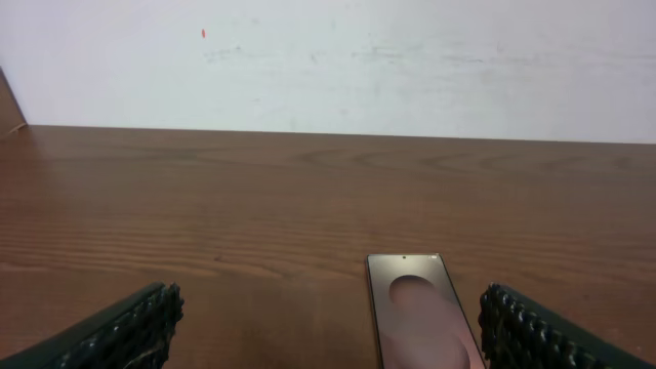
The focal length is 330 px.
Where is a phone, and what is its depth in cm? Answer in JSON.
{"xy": [426, 341], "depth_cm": 26.2}
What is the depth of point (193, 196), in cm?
43.2
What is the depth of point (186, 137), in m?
0.588
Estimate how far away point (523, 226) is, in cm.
40.2
